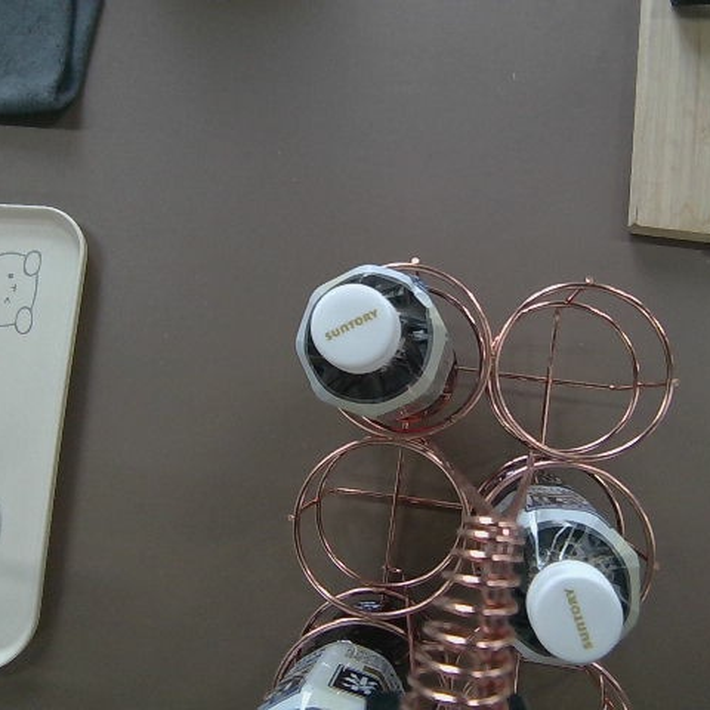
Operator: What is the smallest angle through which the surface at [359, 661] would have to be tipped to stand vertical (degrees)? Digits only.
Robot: 3
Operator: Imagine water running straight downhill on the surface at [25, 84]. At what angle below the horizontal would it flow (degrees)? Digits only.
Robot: 16
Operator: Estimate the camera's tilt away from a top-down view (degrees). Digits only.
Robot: 11
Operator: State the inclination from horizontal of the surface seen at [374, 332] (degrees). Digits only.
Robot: 19
